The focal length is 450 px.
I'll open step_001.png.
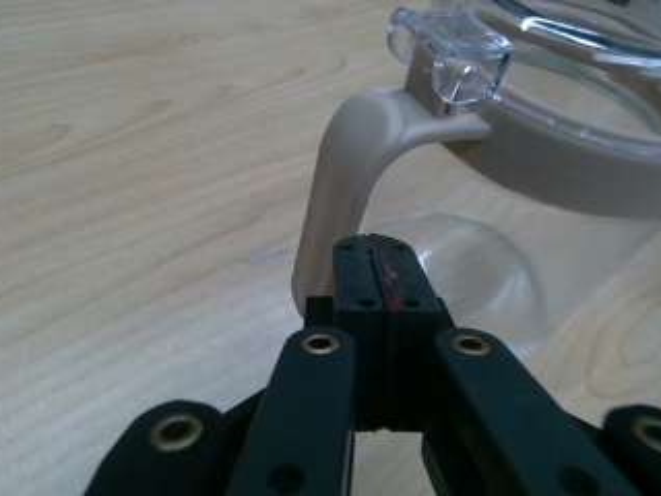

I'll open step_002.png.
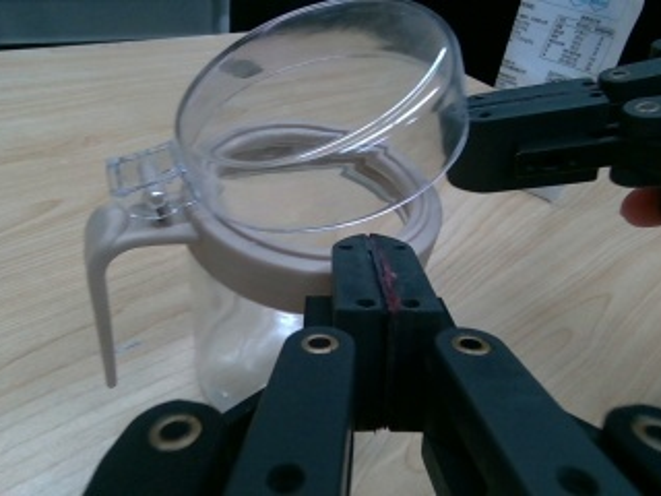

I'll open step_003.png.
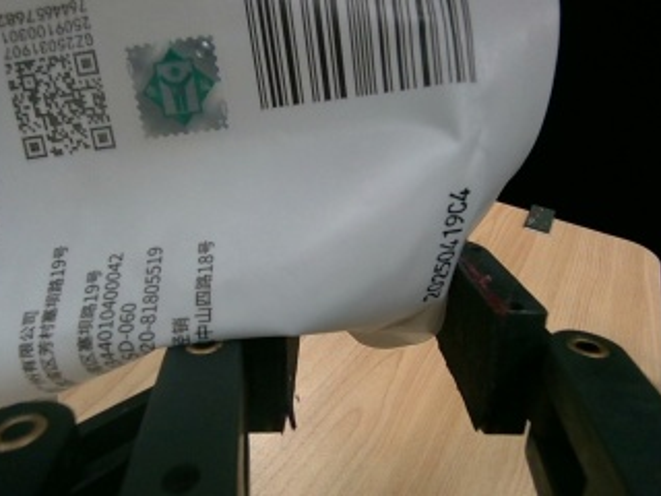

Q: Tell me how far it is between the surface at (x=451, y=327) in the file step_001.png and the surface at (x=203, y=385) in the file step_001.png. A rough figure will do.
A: 9 cm.
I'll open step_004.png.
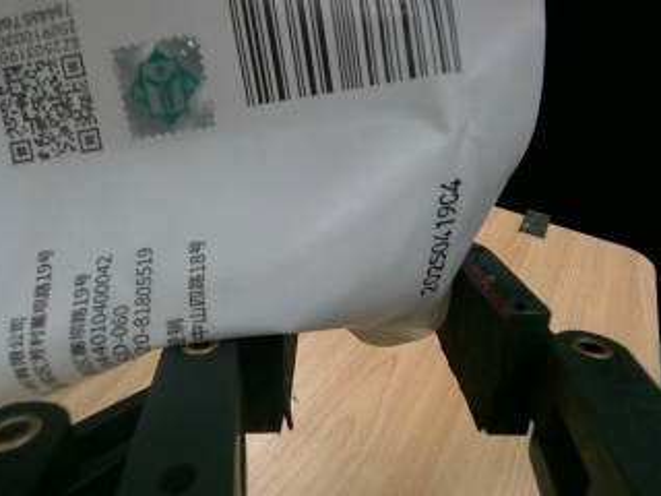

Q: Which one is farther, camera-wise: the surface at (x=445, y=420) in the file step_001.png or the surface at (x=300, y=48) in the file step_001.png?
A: The surface at (x=300, y=48) in the file step_001.png.
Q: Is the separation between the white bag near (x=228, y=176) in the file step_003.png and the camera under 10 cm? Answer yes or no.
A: Yes.
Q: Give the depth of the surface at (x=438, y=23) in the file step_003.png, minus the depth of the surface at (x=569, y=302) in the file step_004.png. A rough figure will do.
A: -24 cm.
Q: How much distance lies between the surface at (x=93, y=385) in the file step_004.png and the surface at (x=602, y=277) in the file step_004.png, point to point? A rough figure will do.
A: 34 cm.
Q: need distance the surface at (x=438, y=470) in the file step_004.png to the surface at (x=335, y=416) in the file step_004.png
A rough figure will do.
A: 5 cm.
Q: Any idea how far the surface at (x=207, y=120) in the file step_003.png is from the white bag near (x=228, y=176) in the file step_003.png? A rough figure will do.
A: 1 cm.
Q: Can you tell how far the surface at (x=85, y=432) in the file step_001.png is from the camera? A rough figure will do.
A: 12 cm.
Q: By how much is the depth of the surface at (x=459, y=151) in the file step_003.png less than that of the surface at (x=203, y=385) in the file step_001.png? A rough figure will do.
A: 7 cm.
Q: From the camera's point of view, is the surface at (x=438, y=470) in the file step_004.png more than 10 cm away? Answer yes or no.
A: Yes.
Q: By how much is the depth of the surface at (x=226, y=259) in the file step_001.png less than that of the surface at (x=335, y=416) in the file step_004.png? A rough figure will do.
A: 4 cm.
